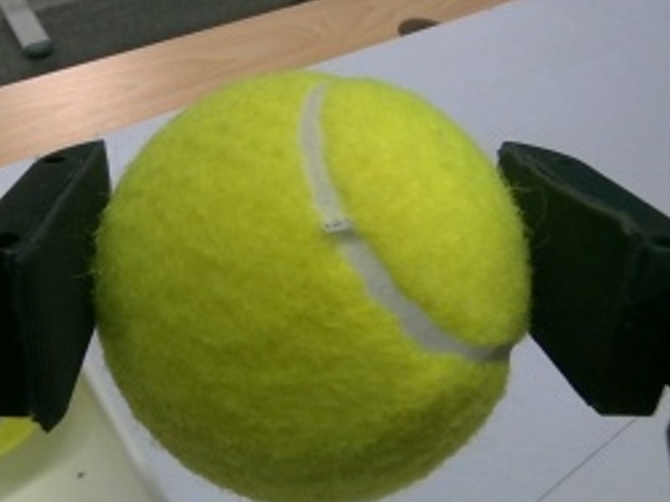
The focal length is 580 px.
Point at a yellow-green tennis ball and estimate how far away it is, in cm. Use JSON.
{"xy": [313, 287], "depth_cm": 7.2}
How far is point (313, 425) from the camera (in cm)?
7.5
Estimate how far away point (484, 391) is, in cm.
8.1
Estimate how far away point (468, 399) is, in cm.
7.9
